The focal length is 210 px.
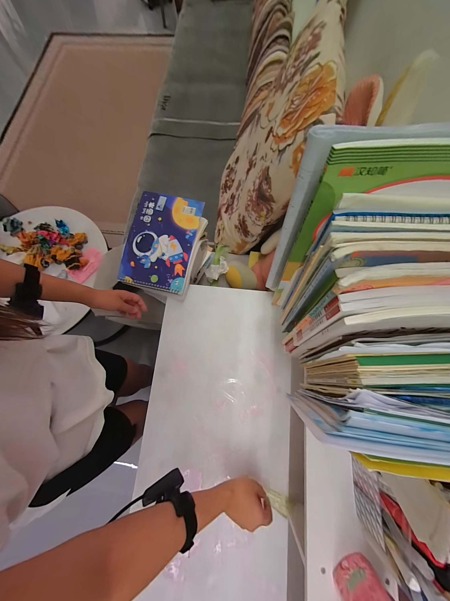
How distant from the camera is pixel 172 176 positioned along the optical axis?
1083mm

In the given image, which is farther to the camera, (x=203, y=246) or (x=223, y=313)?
(x=203, y=246)

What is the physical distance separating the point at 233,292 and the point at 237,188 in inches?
16.02

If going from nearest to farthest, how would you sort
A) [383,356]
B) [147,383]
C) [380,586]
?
[383,356] → [380,586] → [147,383]

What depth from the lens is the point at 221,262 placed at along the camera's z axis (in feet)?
2.380

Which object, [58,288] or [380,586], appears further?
[58,288]

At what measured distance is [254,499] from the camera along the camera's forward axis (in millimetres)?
405

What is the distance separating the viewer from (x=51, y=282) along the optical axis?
16.21 inches

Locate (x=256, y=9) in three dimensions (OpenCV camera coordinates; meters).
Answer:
(0.165, -1.508, 1.076)

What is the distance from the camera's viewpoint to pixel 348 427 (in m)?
0.238

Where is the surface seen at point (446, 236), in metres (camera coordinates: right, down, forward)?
(0.204, -0.059, 0.191)

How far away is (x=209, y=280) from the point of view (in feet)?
2.391

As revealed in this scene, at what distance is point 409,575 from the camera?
0.754ft

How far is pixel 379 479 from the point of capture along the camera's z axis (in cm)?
29.9

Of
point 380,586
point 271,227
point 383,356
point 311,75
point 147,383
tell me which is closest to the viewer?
point 383,356

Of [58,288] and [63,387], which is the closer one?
[63,387]

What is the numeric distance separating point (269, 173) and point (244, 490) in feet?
2.252

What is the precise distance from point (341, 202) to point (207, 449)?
0.561m

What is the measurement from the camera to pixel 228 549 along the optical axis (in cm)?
44.8

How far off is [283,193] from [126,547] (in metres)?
0.660

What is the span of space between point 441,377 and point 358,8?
109.3 cm

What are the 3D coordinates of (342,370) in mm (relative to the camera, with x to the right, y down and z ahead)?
(151, 90, 268)

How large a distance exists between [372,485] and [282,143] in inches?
25.24
